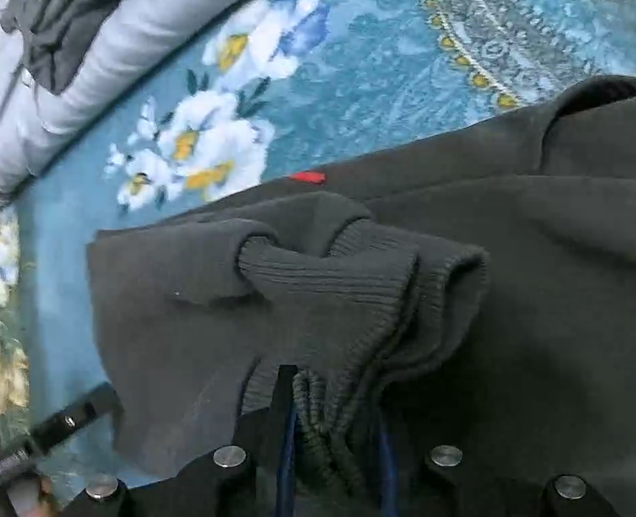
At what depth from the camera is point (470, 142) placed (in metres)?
0.148

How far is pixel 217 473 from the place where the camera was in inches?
2.78

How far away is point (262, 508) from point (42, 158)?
0.456 m

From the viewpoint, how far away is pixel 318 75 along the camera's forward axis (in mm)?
219

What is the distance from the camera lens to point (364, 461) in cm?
9.5

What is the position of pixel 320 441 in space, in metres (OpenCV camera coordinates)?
(0.000, 0.044, 0.095)

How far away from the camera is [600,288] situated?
11.8 cm

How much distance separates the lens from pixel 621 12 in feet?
0.424

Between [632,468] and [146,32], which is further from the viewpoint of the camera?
[146,32]

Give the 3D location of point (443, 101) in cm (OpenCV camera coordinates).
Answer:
(5.9, -7.5, 18.1)

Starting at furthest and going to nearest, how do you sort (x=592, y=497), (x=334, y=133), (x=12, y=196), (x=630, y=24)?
(x=12, y=196) > (x=334, y=133) > (x=630, y=24) > (x=592, y=497)

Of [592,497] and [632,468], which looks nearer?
[592,497]

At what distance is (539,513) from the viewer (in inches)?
2.31

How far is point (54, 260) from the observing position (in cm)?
39.4

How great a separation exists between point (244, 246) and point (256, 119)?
0.453 ft

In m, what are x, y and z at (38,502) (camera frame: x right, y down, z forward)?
(-0.210, 0.178, 0.216)

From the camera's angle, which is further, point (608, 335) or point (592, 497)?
point (608, 335)

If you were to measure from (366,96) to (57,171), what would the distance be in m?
0.371

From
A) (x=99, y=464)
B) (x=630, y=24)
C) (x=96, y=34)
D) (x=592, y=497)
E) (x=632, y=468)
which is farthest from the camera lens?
(x=99, y=464)

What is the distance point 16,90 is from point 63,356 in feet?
1.018

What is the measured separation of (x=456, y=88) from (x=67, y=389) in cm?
45.9

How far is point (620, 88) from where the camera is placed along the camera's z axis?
0.412ft

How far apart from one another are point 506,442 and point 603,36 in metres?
0.179
